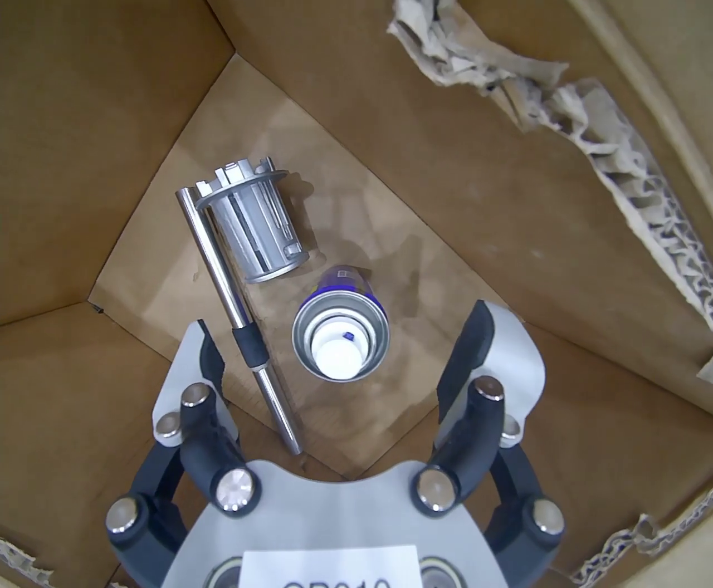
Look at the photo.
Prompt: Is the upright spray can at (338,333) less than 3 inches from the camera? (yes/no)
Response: no

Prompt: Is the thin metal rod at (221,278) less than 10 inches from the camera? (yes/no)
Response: yes

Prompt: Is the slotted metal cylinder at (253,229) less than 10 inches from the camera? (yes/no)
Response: yes

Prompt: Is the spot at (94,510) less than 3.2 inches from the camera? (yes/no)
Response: no

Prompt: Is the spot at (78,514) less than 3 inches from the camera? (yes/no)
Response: no

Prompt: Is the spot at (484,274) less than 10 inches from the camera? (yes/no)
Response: yes

